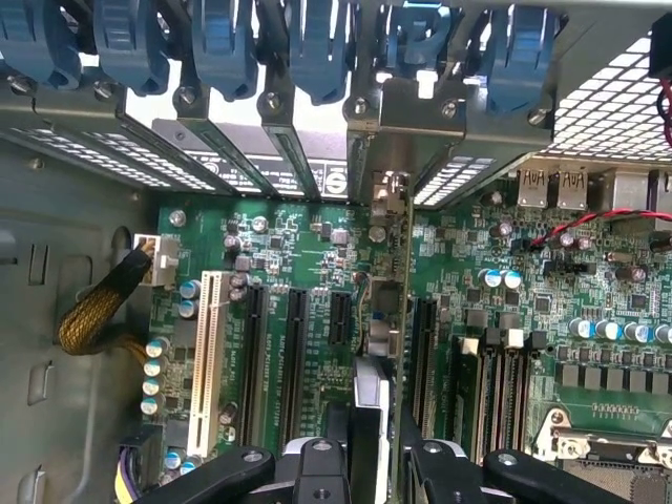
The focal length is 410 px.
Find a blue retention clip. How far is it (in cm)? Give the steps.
Pixel: (315, 43)
Edge pixels: (290, 53), (345, 53)
Size in the image = 345 − 290 = 55 px
True size ≈ 1.1 cm
Distance from the camera = focal length × true size / size in the image = 410 × 1.1 / 55 = 8.2 cm
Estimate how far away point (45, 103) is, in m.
0.098
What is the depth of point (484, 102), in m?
0.094
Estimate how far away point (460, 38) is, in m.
0.089
